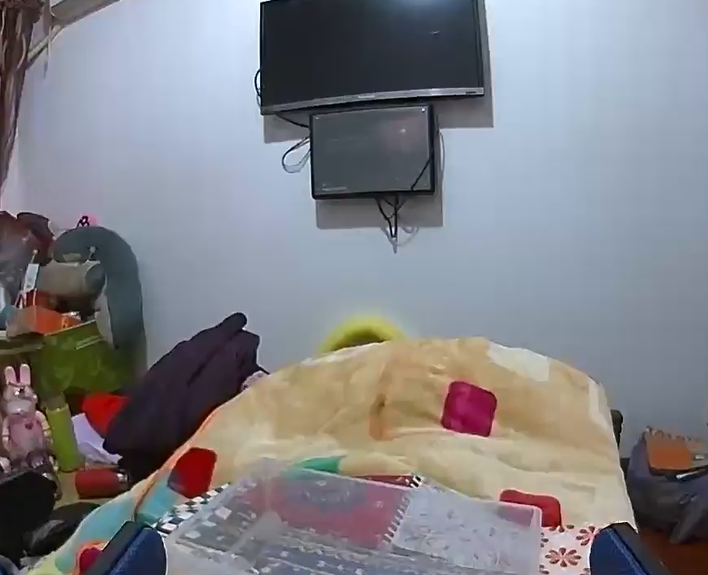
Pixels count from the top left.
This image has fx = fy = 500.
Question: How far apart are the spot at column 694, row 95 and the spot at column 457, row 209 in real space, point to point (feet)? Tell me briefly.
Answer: Close to 3.0 feet.

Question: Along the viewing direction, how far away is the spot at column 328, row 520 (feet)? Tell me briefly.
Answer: Depth: 1.4 feet.

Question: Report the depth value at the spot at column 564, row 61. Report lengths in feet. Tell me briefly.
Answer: Roughly 4.6 feet.

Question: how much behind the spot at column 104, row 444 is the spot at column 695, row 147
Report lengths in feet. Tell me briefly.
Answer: 1.4 feet behind.

